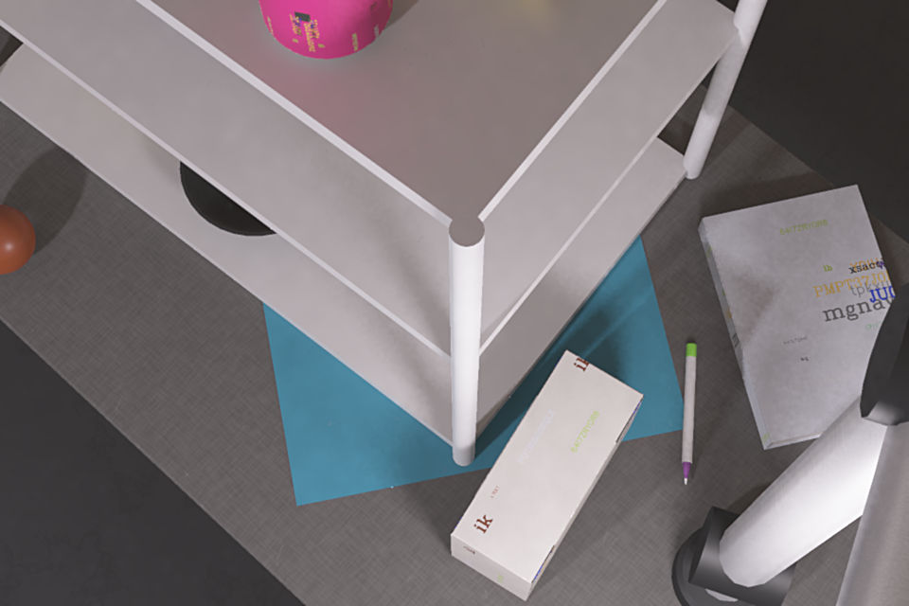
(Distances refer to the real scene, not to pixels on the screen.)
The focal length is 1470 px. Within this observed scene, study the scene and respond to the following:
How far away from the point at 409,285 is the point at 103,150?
1.349ft

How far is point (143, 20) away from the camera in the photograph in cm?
100.4

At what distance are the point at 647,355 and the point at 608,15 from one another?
49.7cm

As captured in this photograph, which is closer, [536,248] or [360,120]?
[360,120]

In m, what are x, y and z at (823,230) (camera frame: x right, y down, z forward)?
(0.301, -0.059, 1.198)

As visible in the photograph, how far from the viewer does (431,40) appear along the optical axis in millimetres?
732

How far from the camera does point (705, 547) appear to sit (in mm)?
1015

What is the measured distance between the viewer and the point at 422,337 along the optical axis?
36.81 inches

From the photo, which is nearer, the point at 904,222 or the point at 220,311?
the point at 220,311

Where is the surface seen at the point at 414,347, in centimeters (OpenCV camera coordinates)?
(-3.2, 3.5, 117.8)

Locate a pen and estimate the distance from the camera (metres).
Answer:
[688, 408], 1.169 metres

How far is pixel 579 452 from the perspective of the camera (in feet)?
3.49

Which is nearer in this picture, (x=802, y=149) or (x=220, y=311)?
(x=220, y=311)

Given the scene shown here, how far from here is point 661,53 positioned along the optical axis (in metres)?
0.99

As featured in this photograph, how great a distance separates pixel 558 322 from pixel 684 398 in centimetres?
11.8

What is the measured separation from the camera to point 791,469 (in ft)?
2.65

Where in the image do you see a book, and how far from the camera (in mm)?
(799, 306), 1178 mm

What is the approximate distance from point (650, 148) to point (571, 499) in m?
0.34

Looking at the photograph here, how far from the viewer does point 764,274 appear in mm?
1187
